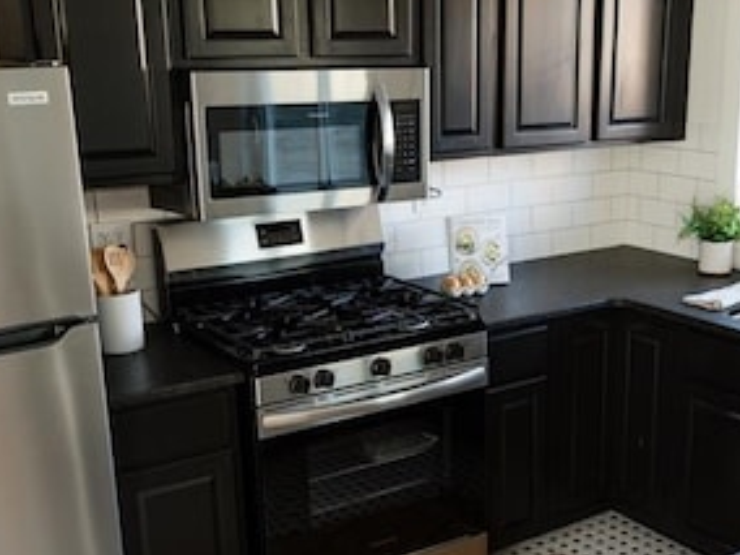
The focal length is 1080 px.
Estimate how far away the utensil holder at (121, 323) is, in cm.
301.0
